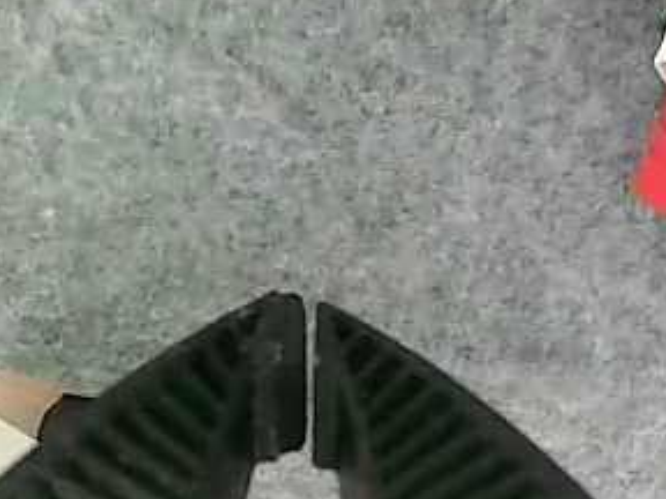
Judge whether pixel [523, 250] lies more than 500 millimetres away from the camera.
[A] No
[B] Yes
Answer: [A] No
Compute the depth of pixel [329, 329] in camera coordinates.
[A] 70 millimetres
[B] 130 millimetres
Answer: [B] 130 millimetres
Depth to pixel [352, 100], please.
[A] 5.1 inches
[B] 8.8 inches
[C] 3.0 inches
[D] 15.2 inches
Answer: [B] 8.8 inches
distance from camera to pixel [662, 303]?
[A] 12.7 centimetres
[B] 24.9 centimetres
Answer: [B] 24.9 centimetres
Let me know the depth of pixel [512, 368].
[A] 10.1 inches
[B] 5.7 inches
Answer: [A] 10.1 inches
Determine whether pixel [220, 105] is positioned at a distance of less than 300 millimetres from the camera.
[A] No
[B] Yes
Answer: [B] Yes
